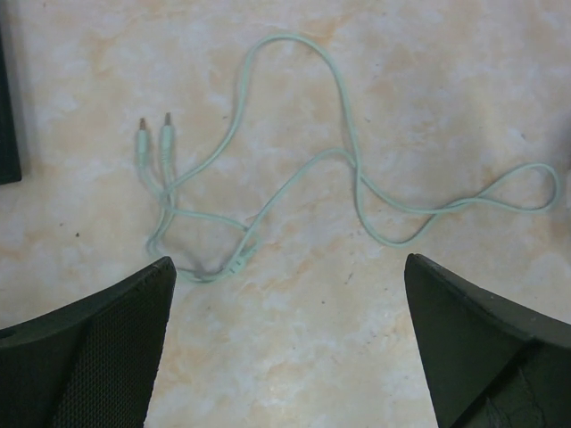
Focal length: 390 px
The z-distance from the camera to the spot at pixel (55,368) is 2.9 in.
The depth of the spot at pixel (287,17) is 14.2 in.
The spot at pixel (491,315) lies at roughly 3.3 in from the camera.
From the viewpoint of this photo, the spot at pixel (369,86) is 14.2 in away.
Judging by eye, the spot at pixel (212,44) is 13.8 in from the camera.
In this image, the depth of the spot at pixel (230,263) is roughly 12.7 in.
From where the picture was taken, the spot at pixel (275,396) is about 12.4 in away.
Between the spot at pixel (212,44) and the spot at pixel (369,86), the distance is 5.9 in.
